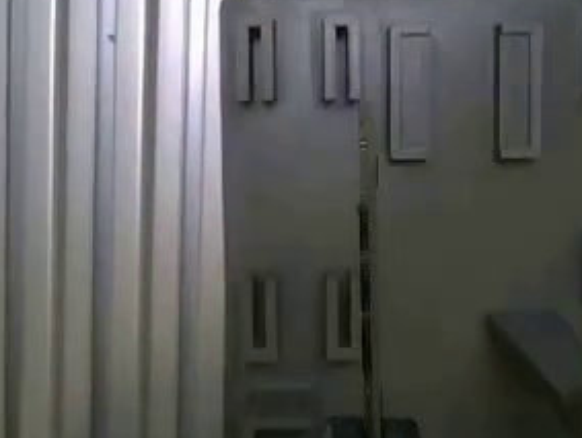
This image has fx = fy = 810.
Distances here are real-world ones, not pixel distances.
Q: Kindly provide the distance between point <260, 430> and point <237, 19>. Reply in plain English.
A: That's roughly 17.4 centimeters.
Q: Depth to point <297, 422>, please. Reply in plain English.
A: Looks like 34.9 centimeters.
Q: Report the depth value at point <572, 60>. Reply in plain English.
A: About 35.0 centimeters.
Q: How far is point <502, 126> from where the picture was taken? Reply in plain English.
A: I'd estimate 34.6 centimeters.
